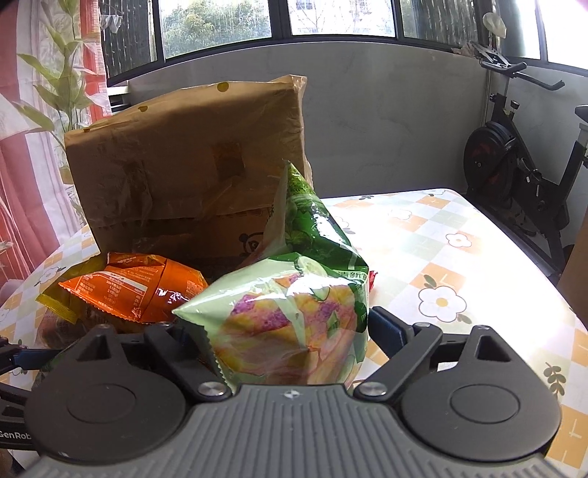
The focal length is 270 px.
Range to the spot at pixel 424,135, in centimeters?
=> Approximately 148.6 cm.
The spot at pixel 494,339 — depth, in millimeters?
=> Maybe 69 mm.
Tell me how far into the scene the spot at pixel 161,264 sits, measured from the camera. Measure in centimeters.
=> It's roughly 20.6 cm from the lens.
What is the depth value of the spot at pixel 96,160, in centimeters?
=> Depth: 25.1 cm.
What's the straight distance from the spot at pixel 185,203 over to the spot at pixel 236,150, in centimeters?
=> I get 8.0 cm.
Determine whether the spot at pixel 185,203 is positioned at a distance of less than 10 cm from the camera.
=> no
